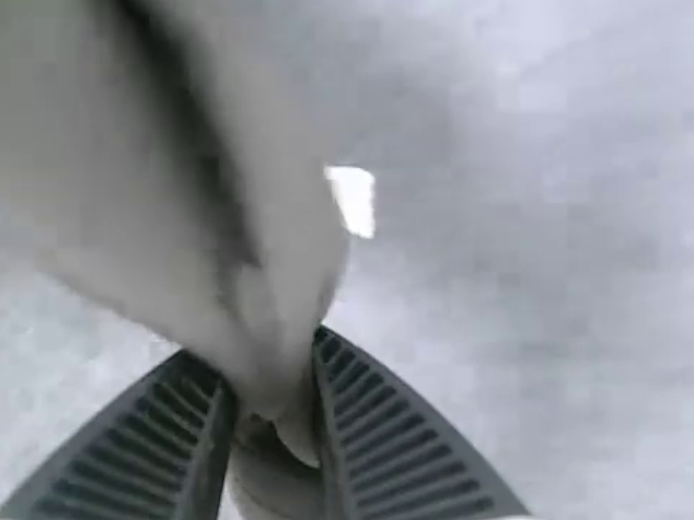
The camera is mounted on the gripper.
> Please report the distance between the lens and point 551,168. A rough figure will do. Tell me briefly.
Seen from the camera, point 551,168 lies at a depth of 0.25 meters.
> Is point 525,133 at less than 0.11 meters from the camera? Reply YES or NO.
NO.
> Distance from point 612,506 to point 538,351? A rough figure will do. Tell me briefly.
Straight-line distance, point 538,351 to point 612,506: 0.08 meters.
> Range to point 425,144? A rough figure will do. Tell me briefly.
The z-distance from the camera to point 425,144 is 0.24 meters.
